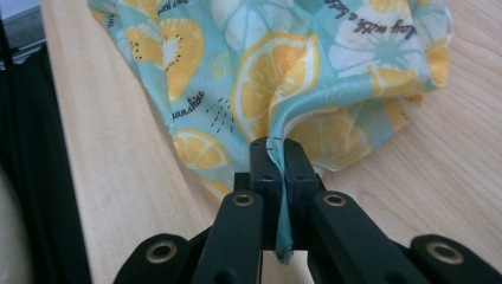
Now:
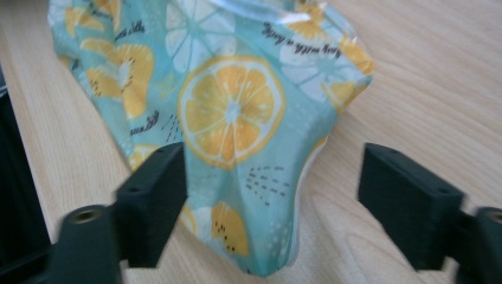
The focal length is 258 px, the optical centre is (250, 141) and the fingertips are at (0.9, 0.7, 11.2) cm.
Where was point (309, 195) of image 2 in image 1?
[358, 194]
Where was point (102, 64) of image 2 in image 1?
[143, 22]
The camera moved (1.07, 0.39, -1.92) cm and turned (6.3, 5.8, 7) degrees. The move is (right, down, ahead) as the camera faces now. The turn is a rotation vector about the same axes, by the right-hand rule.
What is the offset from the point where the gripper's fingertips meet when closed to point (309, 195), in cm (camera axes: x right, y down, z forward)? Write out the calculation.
Same point in image 1: (358, 194)
Lens distortion: small
Corrected for the turn = (358, 194) rotated by (-6.3, -5.8, -7) degrees = (338, 210)
Disparity in x = 338 − 309 = 29 px
Pixels from centre = 338 − 250 = 88 px
Depth = (focal length × move right − pixels from centre × move ahead) / disparity = (258 × 1.07 − 88 × (-1.92)) / 29 = (276.06 − (-168.96)) / 29 = 445.02 / 29 = 15.3 cm
Right of the camera = (x − centre x) × depth / focal length = (309 − 250) × 15.3 / 258 = 3.5 cm
Down from the camera = (y − centre y) × depth / focal length = (195 − 141) × 15.3 / 258 = 3.2 cm
Offset = (right, down, depth) − fingertips = (3.5, 3.2, 15.3) − (0.9, 0.7, 11.2) = (2.6, 2.5, 4.1) cm
Between the fingers? no
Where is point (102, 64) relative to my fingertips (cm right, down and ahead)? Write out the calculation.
Same point in image 1: (143, 22)
Lens distortion: small
Corrected for the turn = (143, 22) rotated by (-6.3, -5.8, -7) degrees = (104, 65)
Disparity in x = 104 − 102 = 2 px, too small to triangulate
Depth by eye ≈ 18.0 cm
Right of the camera = (x − centre x) × depth / focal length = (102 − 250) × 18.0 / 258 = -10.3 cm
Down from the camera = (y − centre y) × depth / focal length = (64 − 141) × 18.0 / 258 = -5.4 cm
Offset = (right, down, depth) − fingertips = (-10.3, -5.4, 18.0) − (0.9, 0.7, 11.2) = (-11.2, -6.1, 6.8) cm
Between the fingers? no
